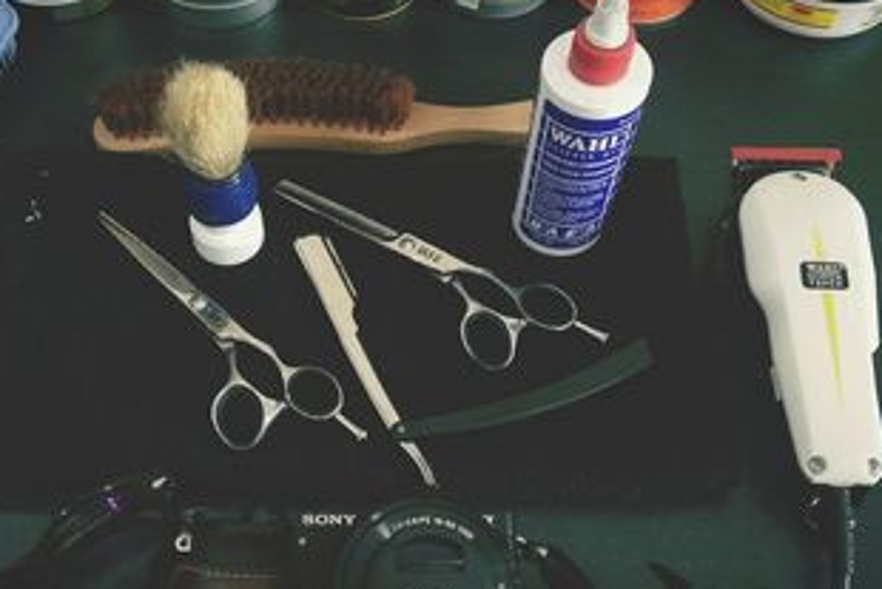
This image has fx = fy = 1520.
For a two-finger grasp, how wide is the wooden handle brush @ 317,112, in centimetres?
about 5 cm
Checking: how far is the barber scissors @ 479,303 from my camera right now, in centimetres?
about 79 cm
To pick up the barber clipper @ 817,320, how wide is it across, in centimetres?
about 5 cm
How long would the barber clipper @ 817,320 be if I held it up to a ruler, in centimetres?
about 16 cm
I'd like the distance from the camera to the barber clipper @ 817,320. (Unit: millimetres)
about 747 mm
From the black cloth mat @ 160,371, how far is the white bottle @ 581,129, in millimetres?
about 245 mm
